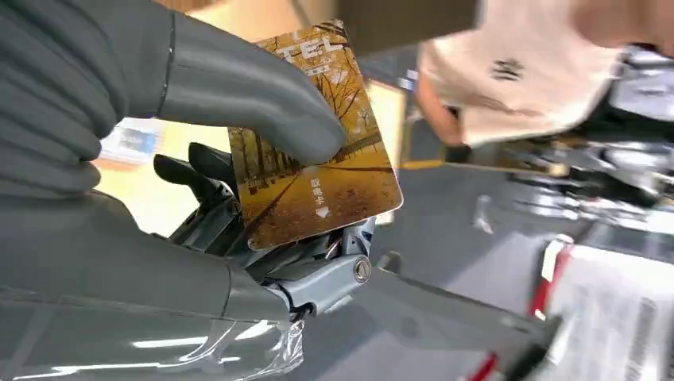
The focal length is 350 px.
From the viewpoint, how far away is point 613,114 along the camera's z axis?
1.675 m

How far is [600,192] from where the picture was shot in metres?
3.610

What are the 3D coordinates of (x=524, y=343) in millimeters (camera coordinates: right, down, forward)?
(656, 530, 1199)

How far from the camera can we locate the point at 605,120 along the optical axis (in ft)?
5.613

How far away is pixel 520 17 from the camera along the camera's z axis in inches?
30.20

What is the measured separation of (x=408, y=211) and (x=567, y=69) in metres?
1.646

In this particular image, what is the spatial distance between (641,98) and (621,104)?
0.243 ft

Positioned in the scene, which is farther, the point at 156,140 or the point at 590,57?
the point at 590,57

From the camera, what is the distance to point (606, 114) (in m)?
1.696

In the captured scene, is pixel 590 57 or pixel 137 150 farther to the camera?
pixel 590 57

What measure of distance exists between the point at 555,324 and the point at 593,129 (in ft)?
3.572

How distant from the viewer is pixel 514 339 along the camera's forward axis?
48.04 inches

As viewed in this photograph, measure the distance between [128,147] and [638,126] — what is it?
2.115 m

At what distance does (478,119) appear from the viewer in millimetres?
904

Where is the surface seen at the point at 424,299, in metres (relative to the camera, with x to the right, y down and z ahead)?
(0.372, 0.459, 1.477)

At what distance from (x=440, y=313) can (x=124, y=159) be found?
1.362 meters

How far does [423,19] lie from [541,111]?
2.038 ft

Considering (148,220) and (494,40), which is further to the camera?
(494,40)

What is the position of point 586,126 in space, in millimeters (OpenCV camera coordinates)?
(1288, -346, 1764)

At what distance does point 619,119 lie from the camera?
1.676 metres

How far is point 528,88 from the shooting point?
32.38 inches
